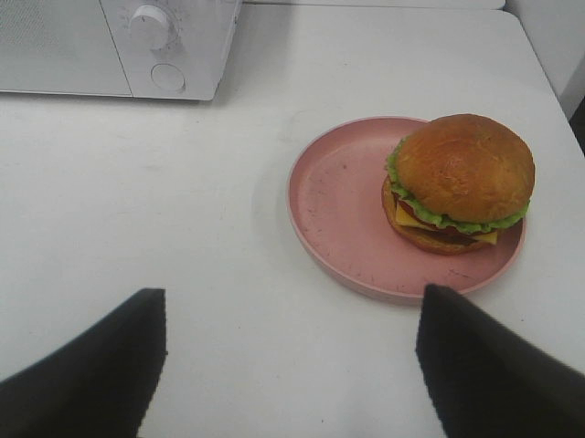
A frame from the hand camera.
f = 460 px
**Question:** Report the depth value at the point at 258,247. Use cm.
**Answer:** 41.5 centimetres.

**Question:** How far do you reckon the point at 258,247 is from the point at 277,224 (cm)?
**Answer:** 3.1 centimetres.

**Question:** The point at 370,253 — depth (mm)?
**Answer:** 406 millimetres.

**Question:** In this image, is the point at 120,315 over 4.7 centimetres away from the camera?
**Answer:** Yes.

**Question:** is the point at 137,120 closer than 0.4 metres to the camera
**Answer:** No.

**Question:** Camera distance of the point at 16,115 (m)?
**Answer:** 0.528 metres.

